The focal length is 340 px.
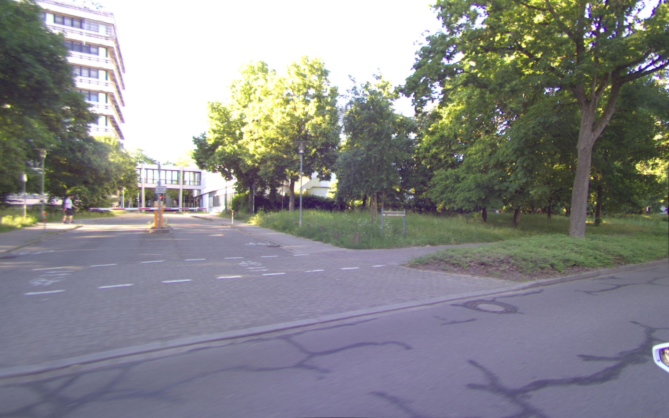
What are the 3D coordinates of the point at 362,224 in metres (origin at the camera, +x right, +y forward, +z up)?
(0.95, 13.05, -0.46)

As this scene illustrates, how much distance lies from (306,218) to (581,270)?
1194 centimetres

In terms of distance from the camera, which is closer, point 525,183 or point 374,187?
point 374,187

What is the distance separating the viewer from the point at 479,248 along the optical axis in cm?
899

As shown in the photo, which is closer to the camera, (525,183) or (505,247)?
(505,247)

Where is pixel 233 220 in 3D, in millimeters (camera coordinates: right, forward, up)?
(-7030, 23415, -592)

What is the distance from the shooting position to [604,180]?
86.6 ft

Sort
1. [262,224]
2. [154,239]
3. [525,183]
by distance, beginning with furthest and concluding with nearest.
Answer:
[262,224] → [525,183] → [154,239]

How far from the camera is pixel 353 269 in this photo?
321 inches

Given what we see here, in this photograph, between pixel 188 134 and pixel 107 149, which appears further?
pixel 107 149

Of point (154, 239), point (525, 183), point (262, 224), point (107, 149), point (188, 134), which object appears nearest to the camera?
point (154, 239)

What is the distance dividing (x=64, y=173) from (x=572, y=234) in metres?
36.8

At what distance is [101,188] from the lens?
106ft

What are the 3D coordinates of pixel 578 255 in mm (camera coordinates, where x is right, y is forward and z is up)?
(6634, 9419, -1167)

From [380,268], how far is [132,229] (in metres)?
13.0

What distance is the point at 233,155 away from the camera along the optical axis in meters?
27.5

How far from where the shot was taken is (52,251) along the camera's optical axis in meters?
9.40

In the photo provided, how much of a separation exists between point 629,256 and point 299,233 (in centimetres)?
1184

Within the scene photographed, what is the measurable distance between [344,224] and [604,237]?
8770 mm

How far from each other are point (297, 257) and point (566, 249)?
748 centimetres

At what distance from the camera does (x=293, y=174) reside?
2382 cm

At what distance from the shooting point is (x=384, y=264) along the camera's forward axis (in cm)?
874

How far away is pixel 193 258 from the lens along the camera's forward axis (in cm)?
868
